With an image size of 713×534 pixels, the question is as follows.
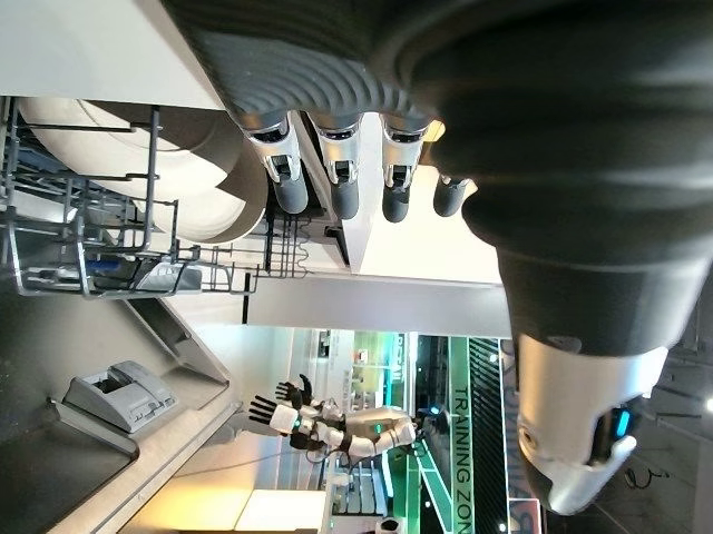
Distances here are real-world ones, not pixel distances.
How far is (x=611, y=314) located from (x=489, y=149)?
0.125 feet

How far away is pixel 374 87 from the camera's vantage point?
0.08 meters

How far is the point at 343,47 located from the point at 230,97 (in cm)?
3.7

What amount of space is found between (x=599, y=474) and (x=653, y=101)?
8.9 cm

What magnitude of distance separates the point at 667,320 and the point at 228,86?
0.11 metres

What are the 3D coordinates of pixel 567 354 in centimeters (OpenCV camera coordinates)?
(4.3, 1.4, 7.5)

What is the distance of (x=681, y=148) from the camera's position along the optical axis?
4.8cm

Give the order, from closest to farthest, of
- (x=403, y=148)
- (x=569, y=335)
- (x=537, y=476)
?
(x=569, y=335) < (x=537, y=476) < (x=403, y=148)

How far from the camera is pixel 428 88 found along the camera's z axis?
6.3 cm

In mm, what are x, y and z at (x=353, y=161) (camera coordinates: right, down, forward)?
(-5, -58, 162)

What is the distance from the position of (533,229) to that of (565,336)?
0.03m

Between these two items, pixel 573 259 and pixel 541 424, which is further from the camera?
pixel 541 424

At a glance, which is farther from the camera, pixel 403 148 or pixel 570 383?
pixel 403 148

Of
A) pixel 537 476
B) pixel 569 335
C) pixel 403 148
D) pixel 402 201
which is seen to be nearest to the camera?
pixel 569 335

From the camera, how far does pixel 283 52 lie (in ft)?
0.23

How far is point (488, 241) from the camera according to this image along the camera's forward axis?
0.07 m

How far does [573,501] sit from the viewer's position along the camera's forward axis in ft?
0.35

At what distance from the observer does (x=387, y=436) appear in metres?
1.50

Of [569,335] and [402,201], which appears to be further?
[402,201]

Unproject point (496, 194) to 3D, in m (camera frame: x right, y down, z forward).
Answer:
(0.025, -0.017, 0.066)

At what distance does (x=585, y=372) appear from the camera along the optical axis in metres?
0.07

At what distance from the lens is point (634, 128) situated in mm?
48
